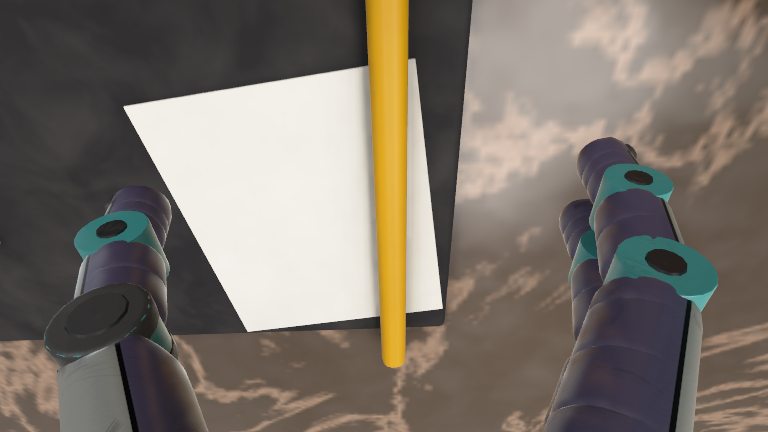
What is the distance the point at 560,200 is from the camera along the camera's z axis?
0.324m

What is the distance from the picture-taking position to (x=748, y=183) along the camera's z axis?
318mm

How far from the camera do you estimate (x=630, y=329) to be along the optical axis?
5.9 cm

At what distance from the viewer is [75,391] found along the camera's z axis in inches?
2.52

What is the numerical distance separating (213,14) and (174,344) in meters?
0.204

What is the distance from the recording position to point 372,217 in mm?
312

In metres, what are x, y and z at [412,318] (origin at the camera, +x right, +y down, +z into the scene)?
(0.026, 0.093, 0.384)

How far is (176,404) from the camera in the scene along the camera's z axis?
0.064 meters

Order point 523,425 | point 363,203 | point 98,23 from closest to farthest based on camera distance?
point 98,23 → point 363,203 → point 523,425

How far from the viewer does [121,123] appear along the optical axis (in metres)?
0.266

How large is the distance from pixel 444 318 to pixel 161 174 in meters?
0.262

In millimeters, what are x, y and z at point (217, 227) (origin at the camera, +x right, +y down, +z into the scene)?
(-124, 9, 315)

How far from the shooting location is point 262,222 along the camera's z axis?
313 millimetres

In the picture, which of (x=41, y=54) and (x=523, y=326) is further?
(x=523, y=326)

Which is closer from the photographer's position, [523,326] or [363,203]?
[363,203]

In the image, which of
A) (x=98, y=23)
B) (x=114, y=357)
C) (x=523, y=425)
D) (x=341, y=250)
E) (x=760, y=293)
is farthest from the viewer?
(x=523, y=425)

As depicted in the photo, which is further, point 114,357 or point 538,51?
point 538,51

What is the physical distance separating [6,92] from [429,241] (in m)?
0.287

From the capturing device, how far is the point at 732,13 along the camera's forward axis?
9.70 inches

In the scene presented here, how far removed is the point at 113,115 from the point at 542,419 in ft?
1.798

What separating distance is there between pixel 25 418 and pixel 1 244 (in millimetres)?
309

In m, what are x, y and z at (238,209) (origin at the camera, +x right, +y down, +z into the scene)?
(-0.105, -0.005, 0.305)

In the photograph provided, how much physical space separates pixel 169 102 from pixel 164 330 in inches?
8.46
